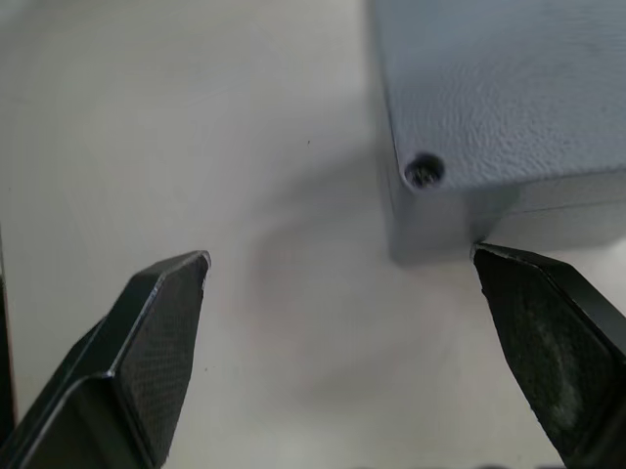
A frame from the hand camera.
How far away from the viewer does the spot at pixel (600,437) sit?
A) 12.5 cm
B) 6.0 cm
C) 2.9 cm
B) 6.0 cm
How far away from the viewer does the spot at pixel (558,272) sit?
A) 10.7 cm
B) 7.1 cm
B) 7.1 cm
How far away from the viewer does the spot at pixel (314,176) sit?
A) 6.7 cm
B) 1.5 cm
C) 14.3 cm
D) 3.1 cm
C) 14.3 cm
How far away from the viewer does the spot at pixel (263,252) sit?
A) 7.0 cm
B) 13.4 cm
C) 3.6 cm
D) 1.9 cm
B) 13.4 cm
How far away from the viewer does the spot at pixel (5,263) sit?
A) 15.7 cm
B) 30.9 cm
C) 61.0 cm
A) 15.7 cm
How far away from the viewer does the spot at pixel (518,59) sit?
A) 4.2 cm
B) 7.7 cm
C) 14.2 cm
B) 7.7 cm
